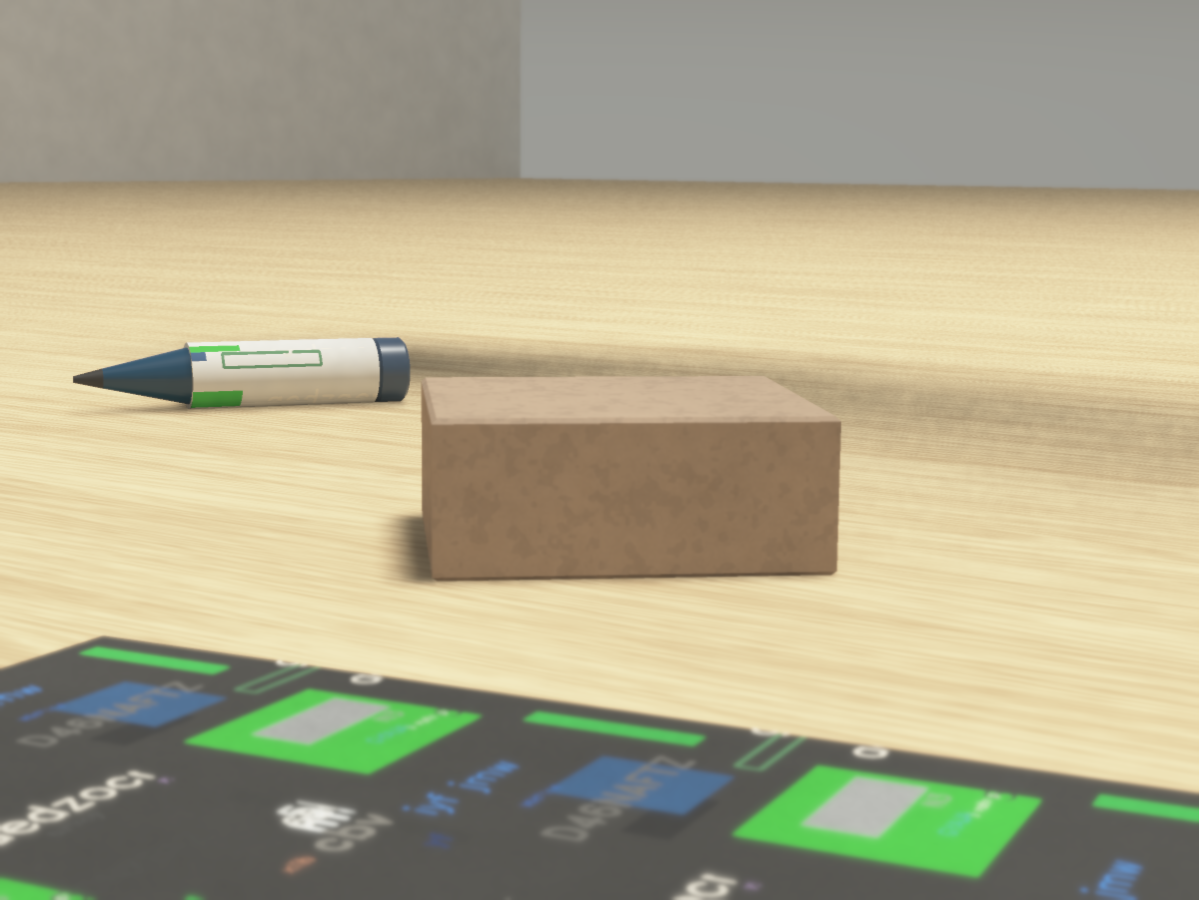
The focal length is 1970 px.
Is the box seen at [626, 478] farther from the camera than the spot at [329, 350]? True or false?
false
For the log: distance between the marker seen at [265, 373] and the box seen at [626, 478] (mm)?
From the marker seen at [265, 373] to the box seen at [626, 478] it is 229 mm.
How far does the marker seen at [265, 373] lie from the point of view of this shot (mm)?
From the look of it, the marker seen at [265, 373] is 528 mm from the camera.
